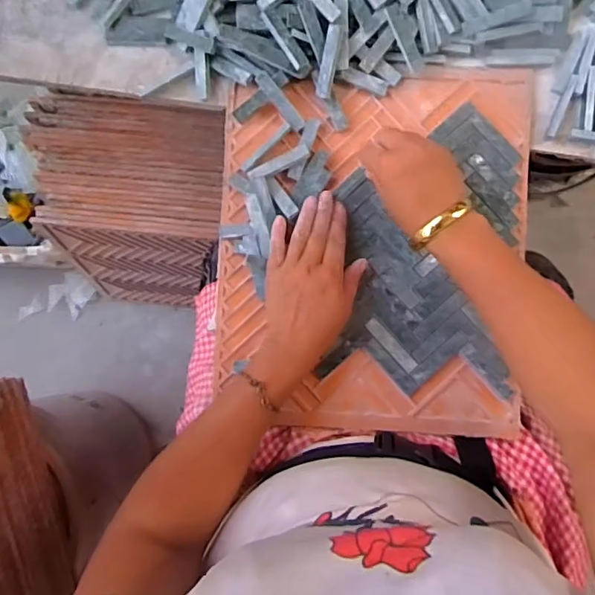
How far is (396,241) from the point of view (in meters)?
0.509

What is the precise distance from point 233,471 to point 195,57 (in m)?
0.390

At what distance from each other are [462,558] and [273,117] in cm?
42.5

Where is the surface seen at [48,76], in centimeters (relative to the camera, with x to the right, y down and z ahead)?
(-24.7, -22.0, 52.6)

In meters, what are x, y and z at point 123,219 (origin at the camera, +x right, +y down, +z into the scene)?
(-0.233, -0.105, 0.711)

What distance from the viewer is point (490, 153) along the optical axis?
0.504 meters

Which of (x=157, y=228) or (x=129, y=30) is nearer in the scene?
(x=129, y=30)

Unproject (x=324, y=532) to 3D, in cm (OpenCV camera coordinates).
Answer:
(1.8, 15.3, 34.5)

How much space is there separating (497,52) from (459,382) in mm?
318

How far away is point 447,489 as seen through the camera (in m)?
0.407

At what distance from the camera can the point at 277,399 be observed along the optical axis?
45.7 centimetres

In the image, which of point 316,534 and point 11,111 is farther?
point 11,111

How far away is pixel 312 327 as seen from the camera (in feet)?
1.530

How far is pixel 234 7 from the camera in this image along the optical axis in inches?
20.29

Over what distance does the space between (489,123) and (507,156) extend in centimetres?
3.6

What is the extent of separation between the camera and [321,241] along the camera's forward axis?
492mm

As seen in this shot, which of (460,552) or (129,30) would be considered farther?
(129,30)

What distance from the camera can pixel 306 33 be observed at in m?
0.499

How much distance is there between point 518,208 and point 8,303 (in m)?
0.832

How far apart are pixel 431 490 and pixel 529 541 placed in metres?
0.091

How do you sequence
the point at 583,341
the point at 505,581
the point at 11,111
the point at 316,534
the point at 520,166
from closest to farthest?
the point at 505,581
the point at 316,534
the point at 583,341
the point at 520,166
the point at 11,111

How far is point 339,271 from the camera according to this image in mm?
481

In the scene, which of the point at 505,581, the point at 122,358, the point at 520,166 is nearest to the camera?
the point at 505,581
